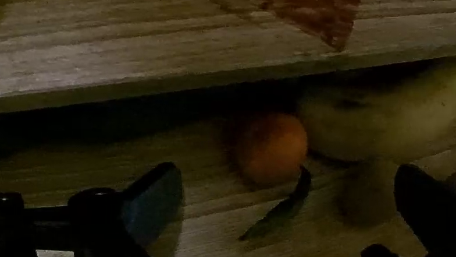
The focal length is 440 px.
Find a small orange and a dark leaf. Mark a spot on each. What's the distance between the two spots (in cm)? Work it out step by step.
Small orange: at (271, 145), depth ≈ 16.2 cm
Dark leaf: at (277, 209), depth ≈ 16.9 cm
Gap across the image ≈ 2.8 cm
Depth gap = 16.9 - 16.2 = 0.7 cm
Straight-line distance = √(gap across the image² + depth gap²) = √(2.8² + 0.7²) = 2.9 cm
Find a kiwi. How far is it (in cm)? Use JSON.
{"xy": [366, 189], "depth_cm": 17.3}
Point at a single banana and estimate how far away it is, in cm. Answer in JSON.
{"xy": [394, 115], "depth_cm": 18.2}
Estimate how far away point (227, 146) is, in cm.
17.9
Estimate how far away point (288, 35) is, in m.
0.135
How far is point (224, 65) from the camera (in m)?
0.124
